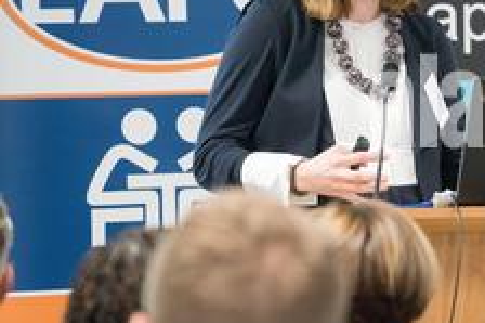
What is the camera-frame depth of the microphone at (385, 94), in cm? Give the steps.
Edges: (392, 59), (374, 194)
Actual size across the view ≈ 33.7 cm
Apparent size = √((392 - 374)² + (194 - 59)²) = 136 px
Focal length ≈ 2840 px
Distance from the camera = focal length × actual size / apparent size = 2840 × 33.7 / 136 = 703.7 cm
